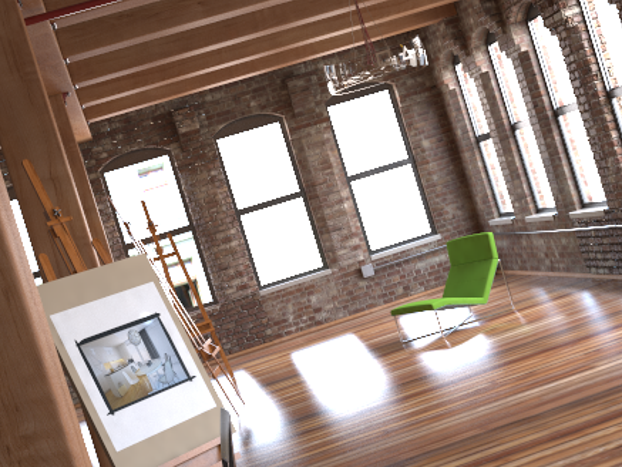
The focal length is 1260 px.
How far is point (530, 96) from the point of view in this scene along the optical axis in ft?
42.4

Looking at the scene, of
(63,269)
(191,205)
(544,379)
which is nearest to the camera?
(63,269)

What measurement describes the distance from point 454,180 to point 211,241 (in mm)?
3230

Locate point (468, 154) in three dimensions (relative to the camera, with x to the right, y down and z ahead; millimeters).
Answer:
(1989, -995, 15821)

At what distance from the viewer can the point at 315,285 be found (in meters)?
16.0

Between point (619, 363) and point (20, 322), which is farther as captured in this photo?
point (619, 363)

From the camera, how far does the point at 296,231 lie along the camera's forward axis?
52.8ft

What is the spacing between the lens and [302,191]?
16100 mm

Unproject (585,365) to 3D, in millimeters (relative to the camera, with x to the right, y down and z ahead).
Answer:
(1817, 870, 8322)

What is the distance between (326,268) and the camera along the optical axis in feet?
52.9

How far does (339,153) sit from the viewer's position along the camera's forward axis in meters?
16.2

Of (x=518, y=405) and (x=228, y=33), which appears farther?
(x=228, y=33)

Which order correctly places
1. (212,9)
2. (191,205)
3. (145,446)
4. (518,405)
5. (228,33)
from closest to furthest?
(145,446) → (518,405) → (212,9) → (228,33) → (191,205)

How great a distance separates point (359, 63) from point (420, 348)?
3186 millimetres

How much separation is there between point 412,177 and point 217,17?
704 cm

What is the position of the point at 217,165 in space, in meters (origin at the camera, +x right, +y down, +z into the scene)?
(-1.18, -0.85, 15.86)

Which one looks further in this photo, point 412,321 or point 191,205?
point 191,205

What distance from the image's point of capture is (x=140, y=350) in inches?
226

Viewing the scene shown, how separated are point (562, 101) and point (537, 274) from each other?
2.55 metres

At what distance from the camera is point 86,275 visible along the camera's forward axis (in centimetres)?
574

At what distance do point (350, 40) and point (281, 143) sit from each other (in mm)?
2371

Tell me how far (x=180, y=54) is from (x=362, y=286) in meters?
5.83

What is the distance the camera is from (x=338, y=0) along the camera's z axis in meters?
11.1
